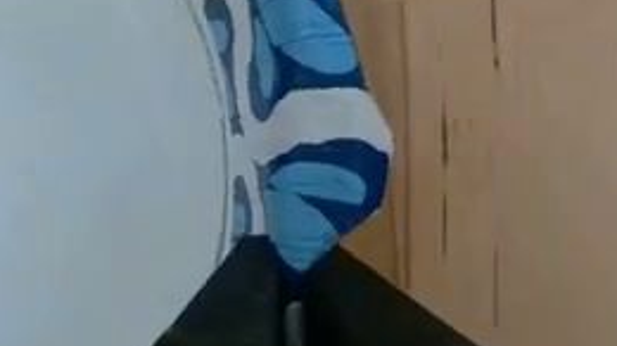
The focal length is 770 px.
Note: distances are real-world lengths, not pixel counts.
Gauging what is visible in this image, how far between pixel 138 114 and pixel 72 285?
0.112ft

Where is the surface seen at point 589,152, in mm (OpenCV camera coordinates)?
(49, -4, 143)

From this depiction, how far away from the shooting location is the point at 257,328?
7.7 centimetres

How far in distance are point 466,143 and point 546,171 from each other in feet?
0.049

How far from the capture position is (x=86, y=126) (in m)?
0.140

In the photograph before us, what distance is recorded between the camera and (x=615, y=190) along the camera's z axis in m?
0.142

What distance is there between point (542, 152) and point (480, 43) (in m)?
0.022

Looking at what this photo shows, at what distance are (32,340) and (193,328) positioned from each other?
0.078 m

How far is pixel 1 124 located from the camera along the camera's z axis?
5.57 inches

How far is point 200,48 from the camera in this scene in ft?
0.436

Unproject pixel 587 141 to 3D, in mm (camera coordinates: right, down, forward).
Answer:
(49, -6, 143)

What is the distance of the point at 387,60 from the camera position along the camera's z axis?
5.70 inches

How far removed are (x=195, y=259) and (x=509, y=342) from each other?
0.057 metres

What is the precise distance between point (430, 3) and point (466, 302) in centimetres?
5.5

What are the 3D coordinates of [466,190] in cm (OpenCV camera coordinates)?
(2.8, 0.3, 14.3)

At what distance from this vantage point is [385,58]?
0.145 m

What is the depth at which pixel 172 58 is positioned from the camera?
0.136 meters

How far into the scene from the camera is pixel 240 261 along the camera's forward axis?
0.095 metres
